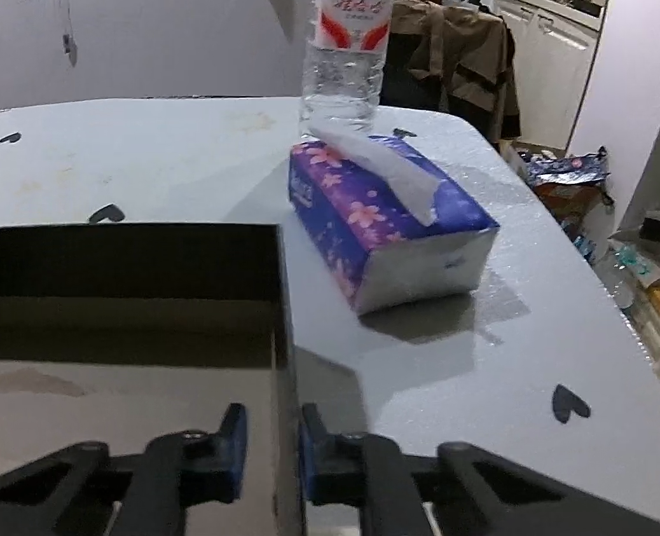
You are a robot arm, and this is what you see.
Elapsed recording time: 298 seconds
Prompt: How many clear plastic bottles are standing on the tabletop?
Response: There is one clear plastic bottle standing on the tabletop.

Prompt: How far from the camera would you say the purple tissue pack @ <384, 222> is, in inches?
Response: 9.6 in.

Prompt: Estimate, in the real 3D scene, the distance from the purple tissue pack @ <384, 222> to point <383, 356>. Answer in inches.
Response: 2.7 in.

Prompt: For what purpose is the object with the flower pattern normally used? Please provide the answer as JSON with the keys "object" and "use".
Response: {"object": "pack of tissues", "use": "supplying tissues for wiping the face, hands or surfaces"}

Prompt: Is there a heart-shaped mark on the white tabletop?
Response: Yes, the tabletop bears a dark heart-shaped mark.

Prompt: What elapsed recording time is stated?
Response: The stated elapsed recording time is 298 seconds.

